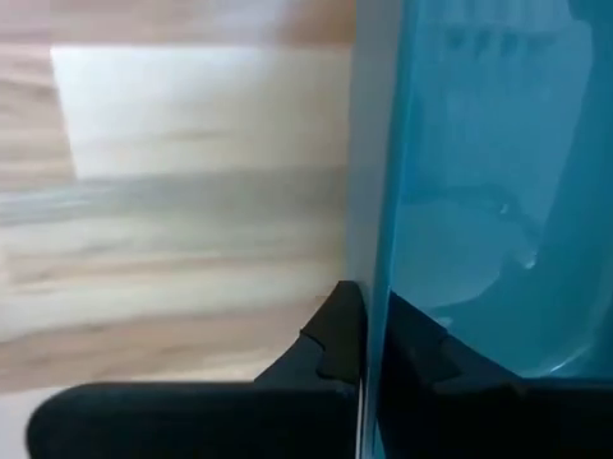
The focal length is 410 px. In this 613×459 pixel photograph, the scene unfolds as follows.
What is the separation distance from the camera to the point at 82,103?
5.53 inches

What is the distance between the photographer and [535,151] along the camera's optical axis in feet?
0.521

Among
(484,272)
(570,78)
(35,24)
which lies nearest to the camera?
(35,24)

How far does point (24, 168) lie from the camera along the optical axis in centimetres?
14.5

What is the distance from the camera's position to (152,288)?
16.9cm

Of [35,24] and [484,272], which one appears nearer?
[35,24]

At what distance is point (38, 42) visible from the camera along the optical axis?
13.3 centimetres

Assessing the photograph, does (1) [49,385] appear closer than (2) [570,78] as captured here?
No

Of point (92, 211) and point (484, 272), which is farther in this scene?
point (484, 272)

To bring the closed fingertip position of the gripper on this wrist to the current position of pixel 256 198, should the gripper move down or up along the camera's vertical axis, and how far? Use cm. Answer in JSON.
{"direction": "up", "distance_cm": 3.3}

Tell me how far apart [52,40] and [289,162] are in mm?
86

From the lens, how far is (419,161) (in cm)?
15.6

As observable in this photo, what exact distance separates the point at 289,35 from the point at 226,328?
0.120 meters

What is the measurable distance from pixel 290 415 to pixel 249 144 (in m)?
0.130

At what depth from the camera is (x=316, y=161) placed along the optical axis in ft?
0.530

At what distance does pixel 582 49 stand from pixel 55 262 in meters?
0.212

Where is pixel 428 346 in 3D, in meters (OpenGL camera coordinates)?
(0.021, -0.020, -0.069)

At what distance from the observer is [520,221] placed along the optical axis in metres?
0.168

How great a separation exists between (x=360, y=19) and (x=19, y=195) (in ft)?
0.438

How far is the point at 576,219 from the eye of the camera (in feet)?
0.557

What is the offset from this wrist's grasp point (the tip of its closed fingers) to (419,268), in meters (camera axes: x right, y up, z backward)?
(0.034, 0.004, -0.063)

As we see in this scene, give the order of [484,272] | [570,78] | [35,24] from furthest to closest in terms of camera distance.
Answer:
[484,272] → [570,78] → [35,24]

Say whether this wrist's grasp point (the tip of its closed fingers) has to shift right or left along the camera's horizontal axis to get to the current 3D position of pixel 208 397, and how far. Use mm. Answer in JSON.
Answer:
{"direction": "left", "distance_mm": 22}

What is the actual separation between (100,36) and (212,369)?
0.138 meters

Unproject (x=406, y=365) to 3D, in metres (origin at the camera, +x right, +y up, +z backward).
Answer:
(0.016, -0.022, -0.065)

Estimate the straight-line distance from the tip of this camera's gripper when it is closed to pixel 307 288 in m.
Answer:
0.074

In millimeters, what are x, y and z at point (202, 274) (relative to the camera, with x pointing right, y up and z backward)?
(-42, -19, -170)
